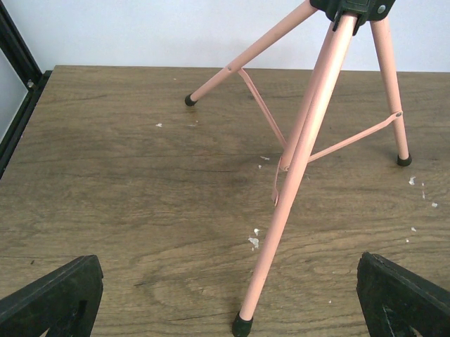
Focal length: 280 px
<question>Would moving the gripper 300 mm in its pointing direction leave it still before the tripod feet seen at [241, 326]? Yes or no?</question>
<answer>no</answer>
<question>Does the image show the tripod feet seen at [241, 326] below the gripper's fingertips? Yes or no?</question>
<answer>yes</answer>
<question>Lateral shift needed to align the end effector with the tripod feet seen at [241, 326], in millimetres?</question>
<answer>right 13 mm</answer>
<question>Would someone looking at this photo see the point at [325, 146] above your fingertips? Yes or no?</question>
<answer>yes</answer>
